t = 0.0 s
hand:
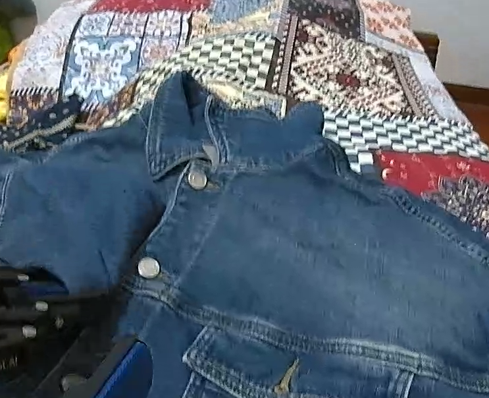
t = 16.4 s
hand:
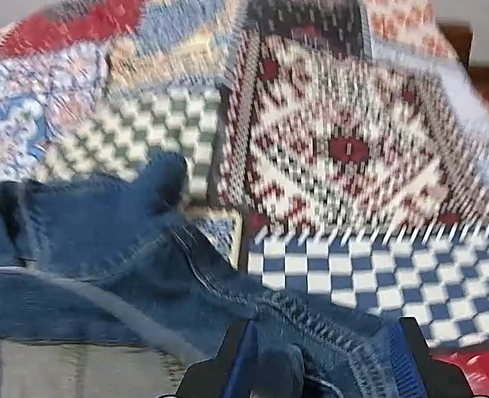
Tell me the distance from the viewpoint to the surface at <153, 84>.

Roughly 36.1 cm

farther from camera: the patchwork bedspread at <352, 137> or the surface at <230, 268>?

The patchwork bedspread at <352, 137>

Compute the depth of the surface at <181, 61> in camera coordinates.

Roughly 37.1 cm

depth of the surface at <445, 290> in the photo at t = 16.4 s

Roughly 22.9 cm

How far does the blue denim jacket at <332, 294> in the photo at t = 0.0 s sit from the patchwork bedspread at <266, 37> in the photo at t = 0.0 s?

Roughly 42.6 cm

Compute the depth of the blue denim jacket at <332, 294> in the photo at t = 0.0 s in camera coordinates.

Roughly 26.1 cm

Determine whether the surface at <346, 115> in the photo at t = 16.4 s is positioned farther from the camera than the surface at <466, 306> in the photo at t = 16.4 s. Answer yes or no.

Yes

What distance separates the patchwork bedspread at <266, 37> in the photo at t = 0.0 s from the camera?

Roughly 56.3 cm

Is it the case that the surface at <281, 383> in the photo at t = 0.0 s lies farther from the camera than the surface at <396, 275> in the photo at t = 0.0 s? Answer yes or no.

No

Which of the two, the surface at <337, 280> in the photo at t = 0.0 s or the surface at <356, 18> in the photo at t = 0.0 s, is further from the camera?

The surface at <356, 18> in the photo at t = 0.0 s

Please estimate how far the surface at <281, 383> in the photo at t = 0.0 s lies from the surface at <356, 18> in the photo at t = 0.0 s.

Roughly 65.5 cm

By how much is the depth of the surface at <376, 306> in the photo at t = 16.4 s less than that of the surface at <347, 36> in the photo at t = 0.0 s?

39.6 cm

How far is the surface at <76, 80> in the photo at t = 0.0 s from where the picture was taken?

Roughly 63.8 cm

